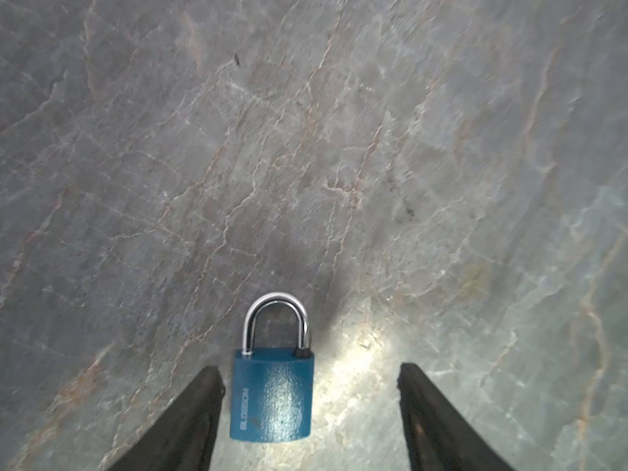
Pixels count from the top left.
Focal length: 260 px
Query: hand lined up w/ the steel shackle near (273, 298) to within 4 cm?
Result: Yep.
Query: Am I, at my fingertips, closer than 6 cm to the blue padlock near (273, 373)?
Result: Yep.
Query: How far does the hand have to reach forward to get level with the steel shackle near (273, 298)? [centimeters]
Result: 3.9 cm.
